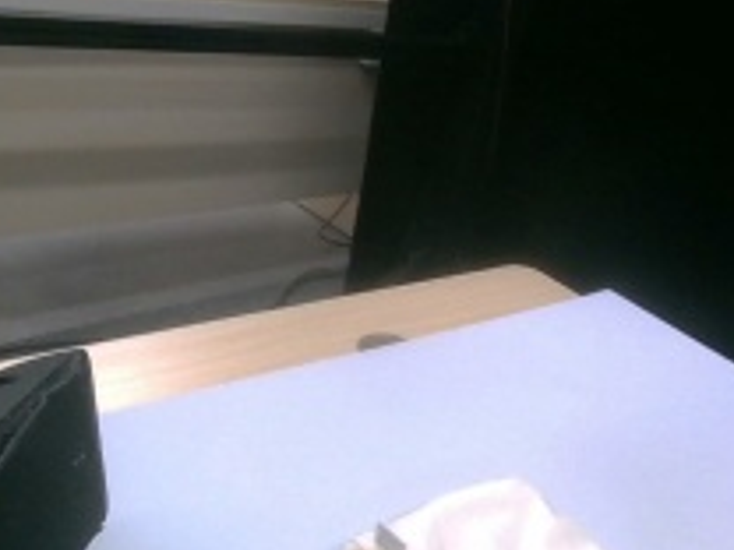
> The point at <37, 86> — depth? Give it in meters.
1.384
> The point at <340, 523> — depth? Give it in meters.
0.387
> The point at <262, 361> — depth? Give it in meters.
0.542
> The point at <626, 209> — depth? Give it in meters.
1.327
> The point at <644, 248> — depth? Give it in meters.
1.295
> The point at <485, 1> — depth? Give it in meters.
1.422
